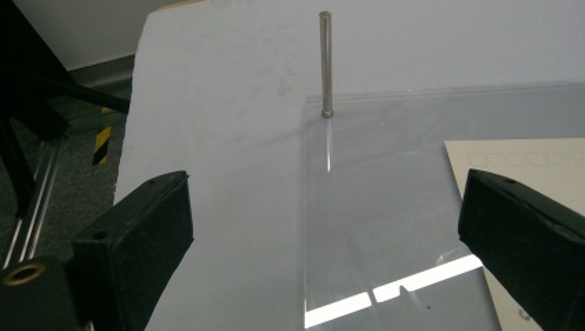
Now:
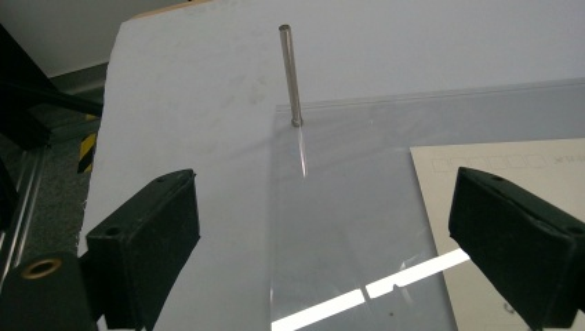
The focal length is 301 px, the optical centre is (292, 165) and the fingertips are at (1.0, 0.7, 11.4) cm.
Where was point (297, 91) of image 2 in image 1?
[330, 81]
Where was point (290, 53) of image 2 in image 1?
[328, 39]
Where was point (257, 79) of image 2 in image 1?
[285, 70]
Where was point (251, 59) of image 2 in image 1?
[279, 51]
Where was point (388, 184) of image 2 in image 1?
[423, 177]
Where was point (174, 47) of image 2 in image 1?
[201, 38]
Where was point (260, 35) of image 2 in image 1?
[287, 27]
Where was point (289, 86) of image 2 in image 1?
[323, 75]
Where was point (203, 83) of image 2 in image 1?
[231, 73]
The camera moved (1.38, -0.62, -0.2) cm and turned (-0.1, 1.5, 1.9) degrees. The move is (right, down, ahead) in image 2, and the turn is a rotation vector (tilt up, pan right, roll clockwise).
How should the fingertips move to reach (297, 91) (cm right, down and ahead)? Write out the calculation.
In image 1: (330, 81)
Lens distortion: small
With the camera's turn undone = (330, 81) rotated by (0.1, -1.5, -1.9) degrees = (319, 80)
Parallax in x = 319 - 297 = 22 px
Pixels from centre = 319 - 292 = 27 px
Depth = (focal length * move right - pixels from centre * move ahead) / parallax = (301 * 1.38 - 27 * (-0.2)) / 22 = (415.38 - (-5.4)) / 22 = 420.78 / 22 = 19.1 cm
Right of the camera = (x - centre x) * depth / focal length = (297 - 292) * 19.1 / 301 = 0.3 cm
Down from the camera = (y - centre y) * depth / focal length = (91 - 165) * 19.1 / 301 = -4.7 cm
Offset = (right, down, depth) - fingertips = (0.3, -4.7, 19.1) - (1.0, 0.7, 11.4) = (-0.7, -5.4, 7.7) cm
Is that point where the fingertips would close? no
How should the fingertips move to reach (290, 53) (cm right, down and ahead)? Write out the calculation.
In image 1: (328, 39)
Lens distortion: small
With the camera's turn undone = (328, 39) rotated by (0.1, -1.5, -1.9) degrees = (316, 38)
Parallax in x = 316 - 290 = 26 px
Pixels from centre = 316 - 292 = 24 px
Depth = (focal length * move right - pixels from centre * move ahead) / parallax = (301 * 1.38 - 24 * (-0.2)) / 26 = (415.38 - (-4.8)) / 26 = 420.18 / 26 = 16.2 cm
Right of the camera = (x - centre x) * depth / focal length = (290 - 292) * 16.2 / 301 = -0.1 cm
Down from the camera = (y - centre y) * depth / focal length = (53 - 165) * 16.2 / 301 = -6.0 cm
Offset = (right, down, depth) - fingertips = (-0.1, -6.0, 16.2) - (1.0, 0.7, 11.4) = (-1.1, -6.7, 4.8) cm
Is that point where the fingertips would close? no
